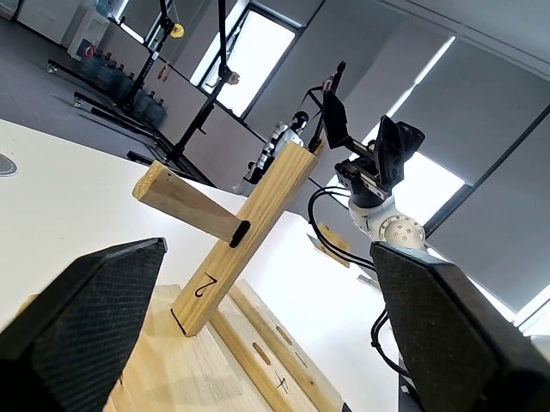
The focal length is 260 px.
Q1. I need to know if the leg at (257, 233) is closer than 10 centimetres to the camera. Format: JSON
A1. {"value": false}

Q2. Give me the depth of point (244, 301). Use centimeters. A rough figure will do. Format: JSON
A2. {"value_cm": 37}

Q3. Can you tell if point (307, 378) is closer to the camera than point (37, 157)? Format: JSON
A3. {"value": true}

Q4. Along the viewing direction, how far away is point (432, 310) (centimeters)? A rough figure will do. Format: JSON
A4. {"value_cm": 6}

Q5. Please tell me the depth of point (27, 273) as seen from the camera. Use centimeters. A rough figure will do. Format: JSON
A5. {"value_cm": 23}

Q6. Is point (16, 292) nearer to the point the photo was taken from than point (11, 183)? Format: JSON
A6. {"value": true}

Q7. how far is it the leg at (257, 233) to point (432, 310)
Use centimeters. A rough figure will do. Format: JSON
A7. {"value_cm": 18}

